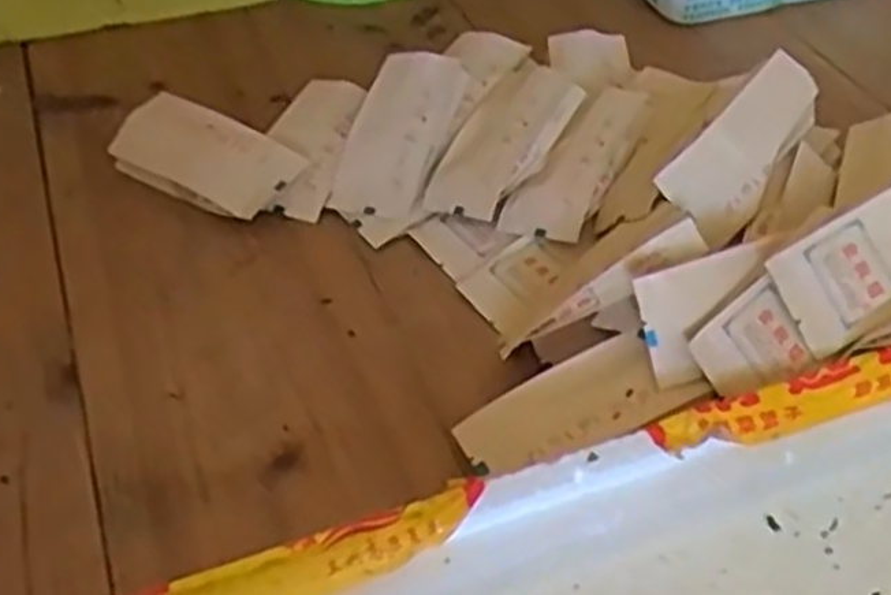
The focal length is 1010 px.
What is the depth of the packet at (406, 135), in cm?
60.0
